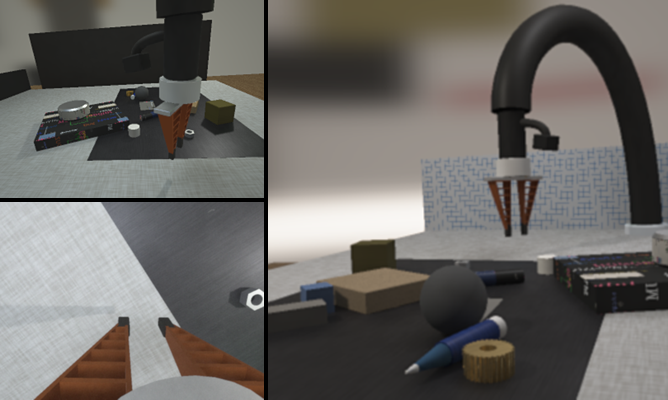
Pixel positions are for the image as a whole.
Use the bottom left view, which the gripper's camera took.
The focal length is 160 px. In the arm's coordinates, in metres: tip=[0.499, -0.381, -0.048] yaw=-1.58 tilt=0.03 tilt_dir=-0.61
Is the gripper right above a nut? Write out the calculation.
Nut: pixel (257, 300)
Going straight down, the gripper lands at: (139, 308)
Error right in the image ~ 0.124 m
Error up in the image ~ 0.012 m
Image right, in the arm's axes = (cos(yaw), sin(yaw)) = (cos(-1.58), sin(-1.58)) = (-0.009, -1.000)
Image up, in the arm's axes = (-sin(yaw), cos(yaw)) = (1.000, -0.009)
Move = error right * image right + error up * image up = 0.124 * (-0.009, -1.000) + 0.012 * (1.000, -0.009) = (0.011, -0.124) m
Target = tip + move = (0.499, -0.381) + (0.011, -0.124) = (0.510, -0.505) m
Length of the move = sqrt(0.011**2 + (-0.124)**2) = 0.124 m
Lined up (within 0.02 m)? 0.124 >= 0.02, so no
